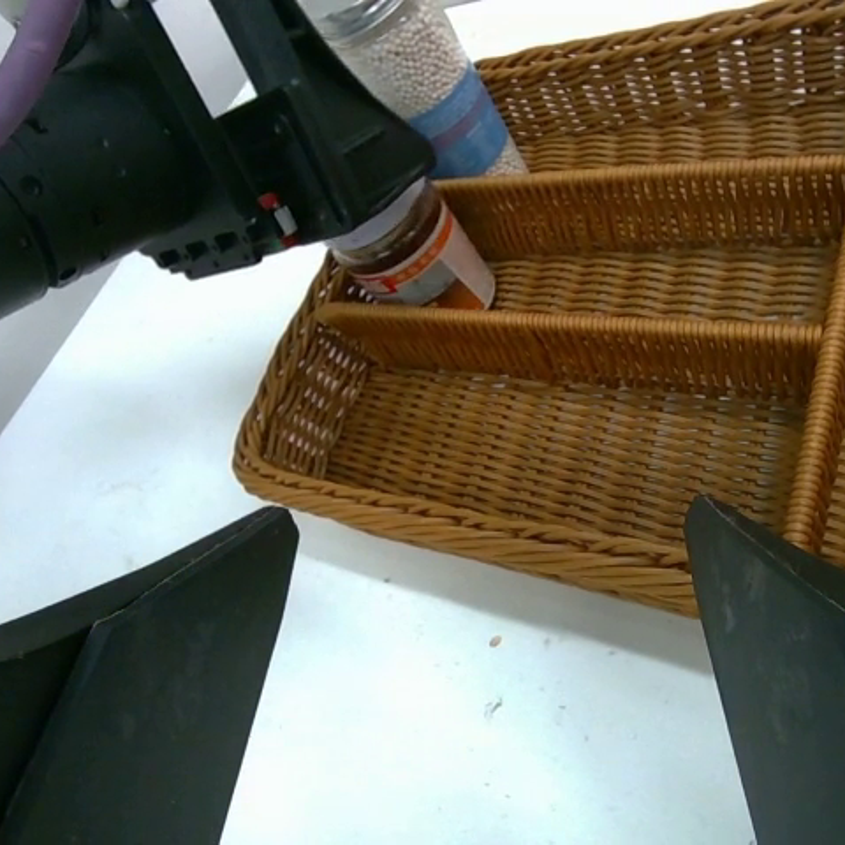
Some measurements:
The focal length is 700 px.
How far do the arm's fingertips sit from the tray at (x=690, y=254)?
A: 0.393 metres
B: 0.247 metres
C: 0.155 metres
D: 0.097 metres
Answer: B: 0.247 metres
